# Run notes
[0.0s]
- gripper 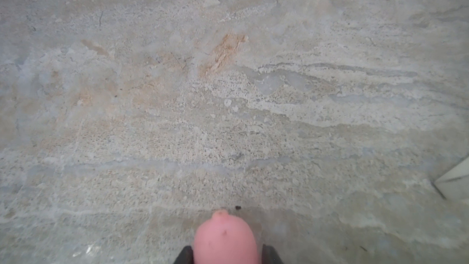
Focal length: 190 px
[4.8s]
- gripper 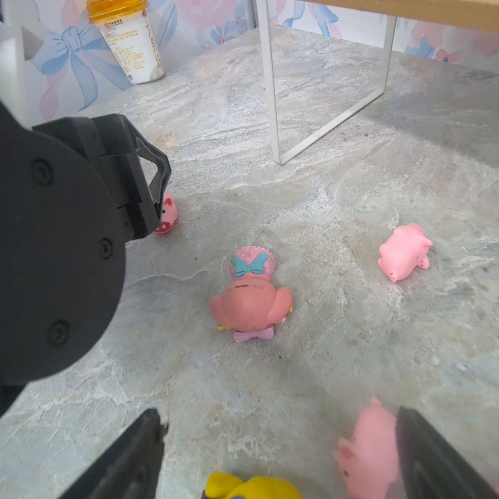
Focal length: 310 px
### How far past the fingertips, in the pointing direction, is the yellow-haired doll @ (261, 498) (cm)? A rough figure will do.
2 centimeters

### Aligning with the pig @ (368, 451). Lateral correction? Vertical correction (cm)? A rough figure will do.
4 centimeters to the right, 7 centimeters down

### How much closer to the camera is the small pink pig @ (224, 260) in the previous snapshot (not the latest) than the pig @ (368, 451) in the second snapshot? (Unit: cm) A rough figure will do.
8 centimeters

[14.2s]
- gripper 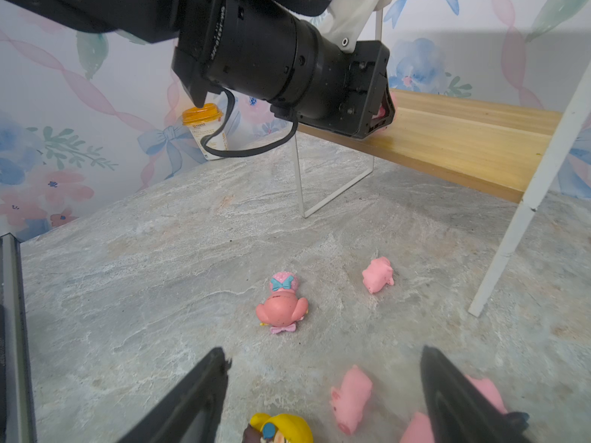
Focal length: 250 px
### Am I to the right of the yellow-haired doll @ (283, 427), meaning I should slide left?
yes

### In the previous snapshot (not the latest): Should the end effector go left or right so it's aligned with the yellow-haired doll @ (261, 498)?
left

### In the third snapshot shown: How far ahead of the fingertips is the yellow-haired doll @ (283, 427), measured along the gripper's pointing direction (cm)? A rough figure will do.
5 centimeters

